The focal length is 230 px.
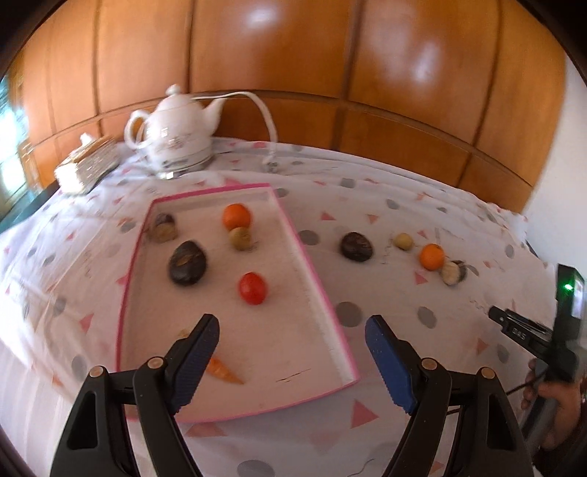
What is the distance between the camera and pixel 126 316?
163mm

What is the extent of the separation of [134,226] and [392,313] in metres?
0.379

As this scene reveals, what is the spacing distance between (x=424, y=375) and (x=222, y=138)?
599 millimetres

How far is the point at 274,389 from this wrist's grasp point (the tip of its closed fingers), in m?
0.079

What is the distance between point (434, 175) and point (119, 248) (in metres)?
0.721

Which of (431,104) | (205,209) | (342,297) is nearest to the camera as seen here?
(342,297)

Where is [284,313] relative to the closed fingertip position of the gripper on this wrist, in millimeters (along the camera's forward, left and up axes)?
(81, 6, -21)

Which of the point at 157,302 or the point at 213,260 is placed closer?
the point at 157,302

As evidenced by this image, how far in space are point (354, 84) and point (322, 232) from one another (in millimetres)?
372

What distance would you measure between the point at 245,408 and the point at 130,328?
0.129 meters

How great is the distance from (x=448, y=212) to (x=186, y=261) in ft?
1.673

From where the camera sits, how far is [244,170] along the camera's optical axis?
0.435 metres

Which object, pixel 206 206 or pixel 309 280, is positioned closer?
pixel 309 280

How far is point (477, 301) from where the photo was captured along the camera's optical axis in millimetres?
253

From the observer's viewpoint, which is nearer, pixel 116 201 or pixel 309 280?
pixel 309 280

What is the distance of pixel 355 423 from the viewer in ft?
0.468

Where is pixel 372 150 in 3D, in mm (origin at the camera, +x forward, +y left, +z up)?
(493, -202, 261)

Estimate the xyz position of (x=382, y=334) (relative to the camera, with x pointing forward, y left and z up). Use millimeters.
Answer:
(91, -41, -35)

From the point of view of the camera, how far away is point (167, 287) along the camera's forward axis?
216mm

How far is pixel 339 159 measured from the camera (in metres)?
0.495

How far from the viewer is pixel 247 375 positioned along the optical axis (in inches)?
6.48

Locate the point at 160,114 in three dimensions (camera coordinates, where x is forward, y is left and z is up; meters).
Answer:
(0.327, 0.260, 0.281)

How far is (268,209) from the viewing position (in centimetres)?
32.9

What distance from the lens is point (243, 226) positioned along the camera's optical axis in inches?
10.60

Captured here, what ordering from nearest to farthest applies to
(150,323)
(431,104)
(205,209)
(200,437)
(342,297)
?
(200,437), (150,323), (342,297), (205,209), (431,104)

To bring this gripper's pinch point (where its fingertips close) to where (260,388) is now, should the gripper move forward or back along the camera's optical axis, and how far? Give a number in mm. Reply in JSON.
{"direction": "forward", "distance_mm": 28}

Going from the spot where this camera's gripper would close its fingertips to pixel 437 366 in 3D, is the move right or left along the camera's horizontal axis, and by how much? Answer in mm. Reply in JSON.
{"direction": "right", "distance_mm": 56}
